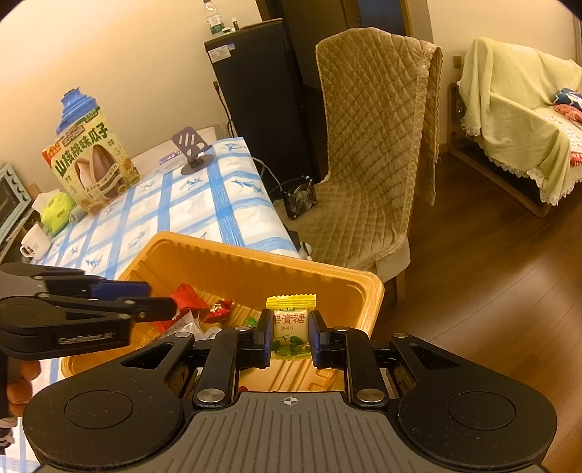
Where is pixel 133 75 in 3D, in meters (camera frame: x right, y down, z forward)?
(-0.731, -0.820, 0.917)

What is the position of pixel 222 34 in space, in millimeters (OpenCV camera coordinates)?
(-266, -858, 795)

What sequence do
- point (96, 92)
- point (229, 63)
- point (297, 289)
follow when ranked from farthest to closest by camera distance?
point (96, 92) → point (229, 63) → point (297, 289)

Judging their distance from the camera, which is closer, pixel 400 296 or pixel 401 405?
pixel 401 405

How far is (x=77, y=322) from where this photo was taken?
0.109 meters

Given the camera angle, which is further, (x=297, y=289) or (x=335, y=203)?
(x=335, y=203)

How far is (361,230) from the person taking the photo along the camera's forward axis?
0.792 metres

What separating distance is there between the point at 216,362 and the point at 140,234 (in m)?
0.467

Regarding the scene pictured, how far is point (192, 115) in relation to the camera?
1.147 metres

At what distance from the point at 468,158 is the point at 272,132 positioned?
142.4 cm

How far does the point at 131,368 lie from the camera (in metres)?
0.061

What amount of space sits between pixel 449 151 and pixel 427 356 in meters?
2.115

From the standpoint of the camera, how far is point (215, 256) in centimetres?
26.6

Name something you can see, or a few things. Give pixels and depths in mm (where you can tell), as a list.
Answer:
- phone stand (193, 153): 552 mm
- sunflower seed box (95, 164): 549 mm
- mug (35, 242)
- blue-checked tablecloth (226, 189): 471 mm
- red candy (218, 309): 273 mm

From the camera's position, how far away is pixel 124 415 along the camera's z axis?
0.043m

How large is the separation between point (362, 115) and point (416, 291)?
751 mm

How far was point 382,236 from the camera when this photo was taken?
756 mm

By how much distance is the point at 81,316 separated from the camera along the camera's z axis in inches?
4.62
